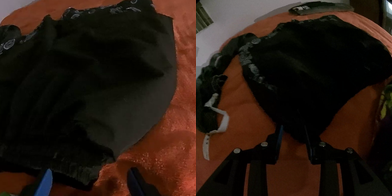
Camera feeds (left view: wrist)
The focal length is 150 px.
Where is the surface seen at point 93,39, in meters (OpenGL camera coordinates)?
(-0.008, 0.107, -0.266)

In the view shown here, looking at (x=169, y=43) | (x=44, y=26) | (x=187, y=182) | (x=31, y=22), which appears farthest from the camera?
(x=31, y=22)

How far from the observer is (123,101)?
15.8cm

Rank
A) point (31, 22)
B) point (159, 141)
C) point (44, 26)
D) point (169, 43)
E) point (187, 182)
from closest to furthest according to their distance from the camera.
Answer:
point (187, 182) → point (159, 141) → point (169, 43) → point (44, 26) → point (31, 22)

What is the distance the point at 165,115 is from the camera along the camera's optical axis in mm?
182

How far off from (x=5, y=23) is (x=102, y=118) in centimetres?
117.4

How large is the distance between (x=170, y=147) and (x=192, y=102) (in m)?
0.075

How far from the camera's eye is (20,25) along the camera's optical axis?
665 millimetres

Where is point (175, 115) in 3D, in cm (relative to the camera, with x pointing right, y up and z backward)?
(9.9, -1.8, -17.8)

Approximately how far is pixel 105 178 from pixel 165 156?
0.072 meters

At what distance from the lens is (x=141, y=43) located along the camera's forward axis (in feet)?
0.710

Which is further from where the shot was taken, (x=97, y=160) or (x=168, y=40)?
(x=168, y=40)

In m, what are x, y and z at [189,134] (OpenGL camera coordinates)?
(0.109, -0.038, -0.155)

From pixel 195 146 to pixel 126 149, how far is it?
3.26 inches

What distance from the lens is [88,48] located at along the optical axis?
0.838ft

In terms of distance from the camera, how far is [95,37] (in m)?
0.271

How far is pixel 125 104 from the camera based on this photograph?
0.157 m

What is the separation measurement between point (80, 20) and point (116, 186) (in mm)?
405

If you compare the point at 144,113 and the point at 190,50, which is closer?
the point at 144,113

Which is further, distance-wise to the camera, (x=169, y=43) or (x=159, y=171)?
(x=169, y=43)

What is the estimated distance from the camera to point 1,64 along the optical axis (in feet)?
1.226

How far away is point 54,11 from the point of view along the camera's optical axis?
1.947 feet

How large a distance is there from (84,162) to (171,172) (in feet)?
0.309
